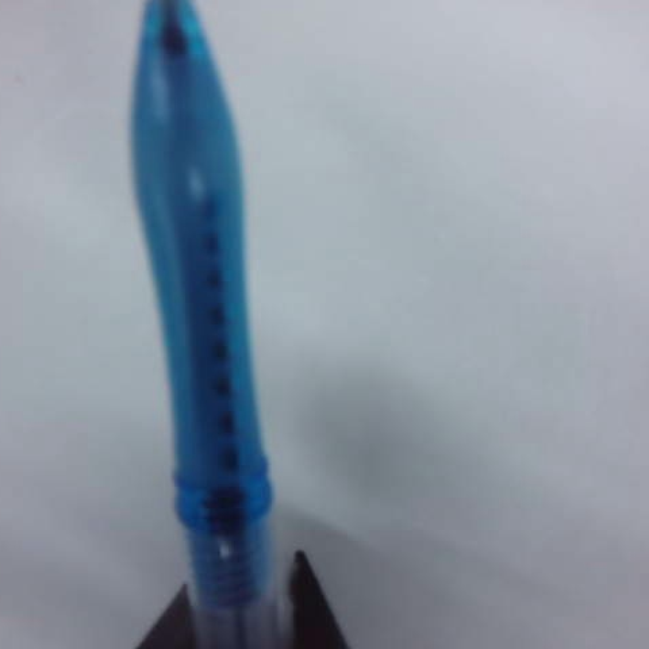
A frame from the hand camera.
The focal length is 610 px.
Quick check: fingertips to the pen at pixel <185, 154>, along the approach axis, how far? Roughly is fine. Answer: 2 inches
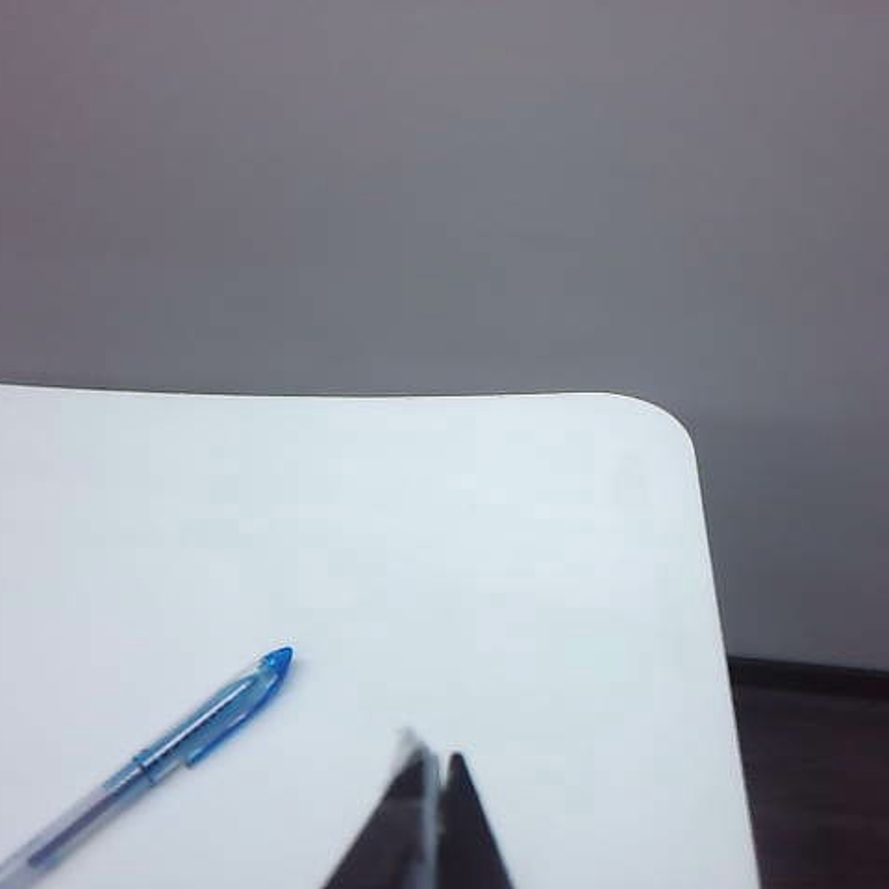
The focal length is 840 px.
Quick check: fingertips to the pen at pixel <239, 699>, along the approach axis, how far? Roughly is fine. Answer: 6 inches
